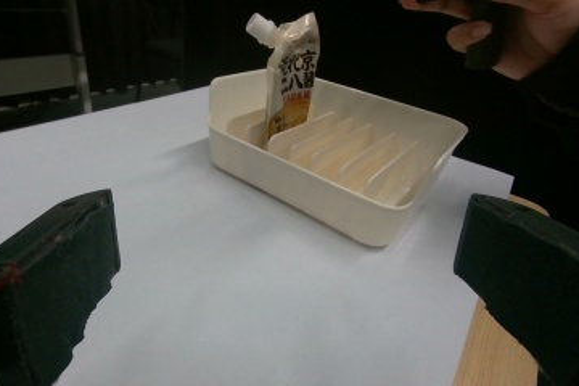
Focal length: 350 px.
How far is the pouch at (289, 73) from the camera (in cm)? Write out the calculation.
Physical size ≈ 9.5 cm
Endpoints: (281, 25), (299, 123)
Size in pixels = √((299 − 281)² + (123 − 25)²) = 100 px
Depth = focal length × physical size ÷ size in pixels = 350 × 9.5 ÷ 100 = 33.2 cm
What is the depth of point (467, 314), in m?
0.255
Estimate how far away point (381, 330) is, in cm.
23.5
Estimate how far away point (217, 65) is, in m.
1.436
